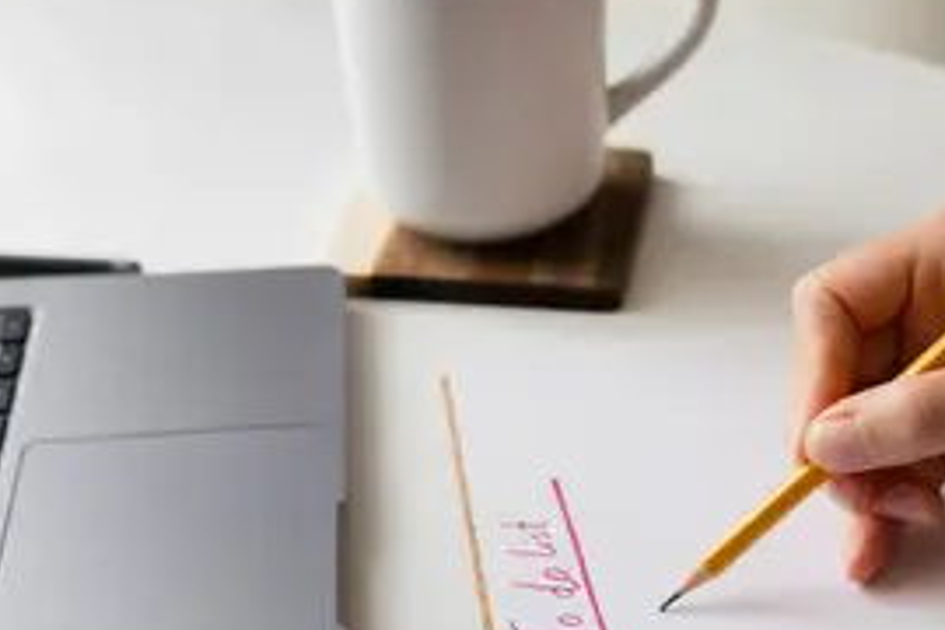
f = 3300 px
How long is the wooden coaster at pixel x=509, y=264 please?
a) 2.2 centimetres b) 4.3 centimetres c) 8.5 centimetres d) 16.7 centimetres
c) 8.5 centimetres
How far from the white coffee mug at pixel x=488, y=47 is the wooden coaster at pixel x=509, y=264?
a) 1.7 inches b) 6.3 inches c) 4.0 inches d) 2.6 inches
d) 2.6 inches
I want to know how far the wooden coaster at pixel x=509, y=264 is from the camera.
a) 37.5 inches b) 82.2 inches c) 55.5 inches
a) 37.5 inches
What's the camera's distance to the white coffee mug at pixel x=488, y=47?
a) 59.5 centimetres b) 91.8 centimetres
b) 91.8 centimetres
